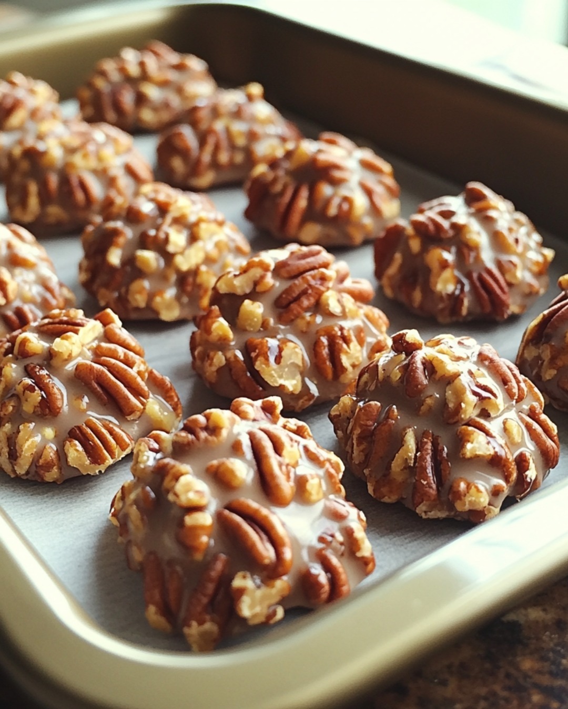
Say how far point (413, 421) is from the round pecan candy located at (239, 522).
a. 12cm
b. 22cm
c. 6cm
-> c
Depth reading at the round pecan candy located at (239, 522)?
a. 69cm
b. 46cm
c. 31cm
-> c
Along the viewing direction, how far away is point (264, 600)?
a. 4cm
b. 15cm
c. 31cm
d. 7cm
-> c
So how far away from us is point (413, 421) in this picture?
a. 78cm
b. 118cm
c. 52cm
d. 35cm
-> d
depth from camera for point (406, 541)
a. 34cm
b. 16cm
-> a
Camera distance of point (57, 489)?
a. 23cm
b. 37cm
-> b
